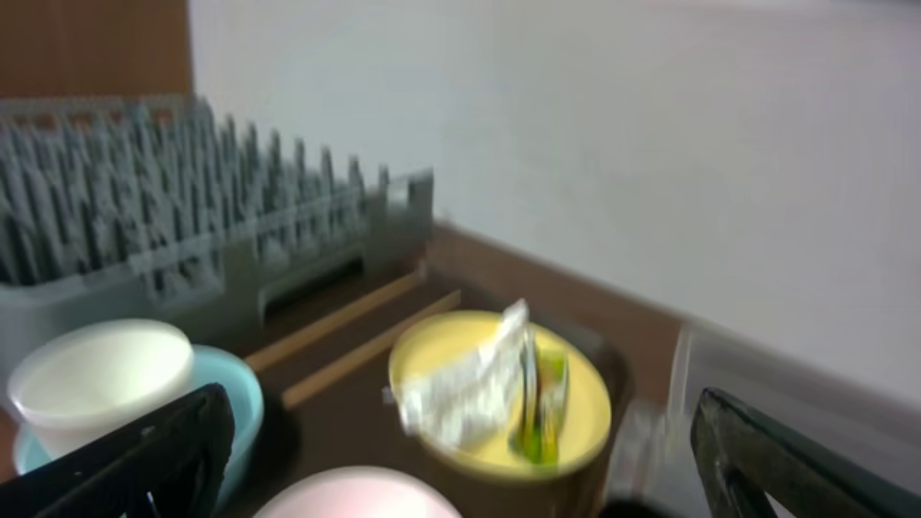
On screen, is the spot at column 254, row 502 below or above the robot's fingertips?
Below.
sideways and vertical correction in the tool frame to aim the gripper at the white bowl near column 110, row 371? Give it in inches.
Left: 7.2 inches; down: 3.4 inches.
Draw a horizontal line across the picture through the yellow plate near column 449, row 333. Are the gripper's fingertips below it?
Yes.
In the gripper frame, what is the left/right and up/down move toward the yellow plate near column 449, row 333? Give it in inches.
Left: 0.3 inches; down: 7.2 inches.
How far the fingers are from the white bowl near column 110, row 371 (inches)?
About 9.4 inches.
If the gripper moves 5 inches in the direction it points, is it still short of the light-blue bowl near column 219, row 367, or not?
Yes.
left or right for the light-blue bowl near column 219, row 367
Left.
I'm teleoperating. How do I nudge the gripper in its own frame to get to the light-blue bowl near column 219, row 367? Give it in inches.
Left: 6.5 inches; down: 5.2 inches; forward: 7.4 inches.
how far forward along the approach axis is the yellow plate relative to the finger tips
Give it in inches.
About 12.2 inches.
